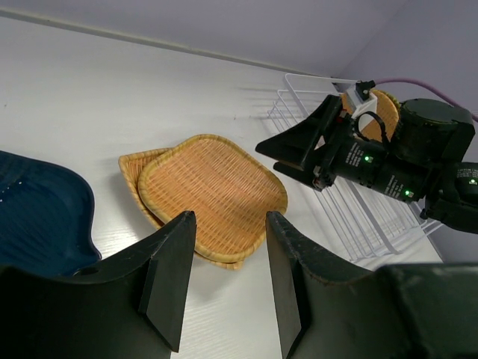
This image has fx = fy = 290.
> Check whether the orange woven plate near x=131, y=164 sits less than 13 cm away from the jaw tips.
[A] Yes
[B] No
B
> How far apart sideways are the gripper tips and the dark blue dish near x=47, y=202, and in what direction?
[A] 22.3 cm to the left
[B] 22.3 cm to the right
A
> Estimate the distance between the fingertips and the orange-yellow woven plate near x=206, y=176.
[A] 31.5 cm
[B] 21.5 cm
A
> How far does the arm still need to advance before the fingertips are even with the dark blue dish?
[A] 11.8 cm
[B] 24.6 cm
A
